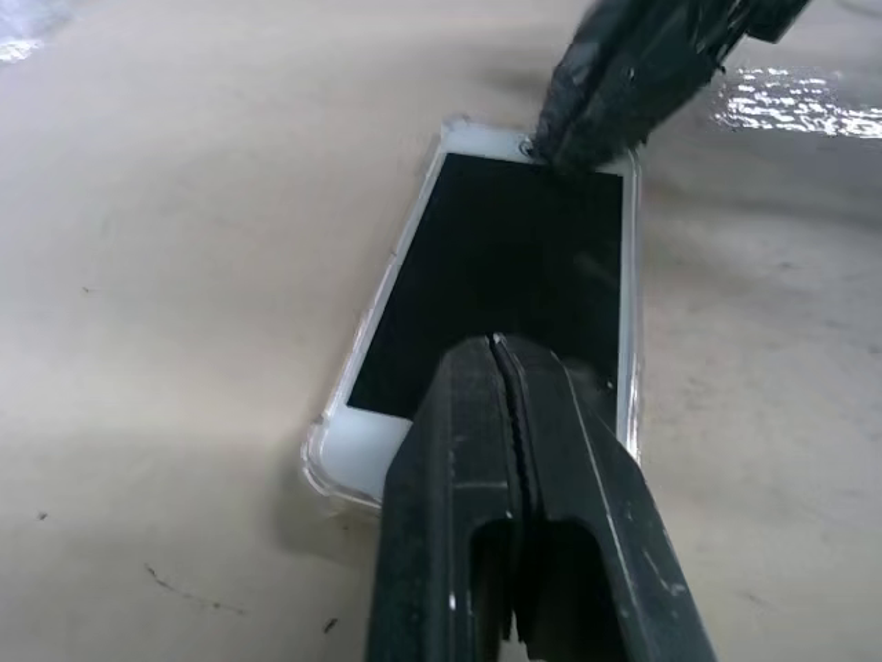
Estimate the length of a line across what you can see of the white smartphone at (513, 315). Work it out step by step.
True size ≈ 5.9 cm
Edges: (366, 313), (639, 317)
Size in the image = √((639 - 366)² + (317 - 313)²) = 273 px
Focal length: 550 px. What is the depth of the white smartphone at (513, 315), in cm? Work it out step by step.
Distance = focal length · true size / size in the image = 550 · 5.9 / 273 = 11.9 cm
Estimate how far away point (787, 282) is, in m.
0.12
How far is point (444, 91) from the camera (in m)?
0.18
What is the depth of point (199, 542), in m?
0.09
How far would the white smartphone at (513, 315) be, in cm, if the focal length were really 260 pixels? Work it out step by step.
Distance = focal length · true size / size in the image = 260 · 5.9 / 273 = 5.6 cm
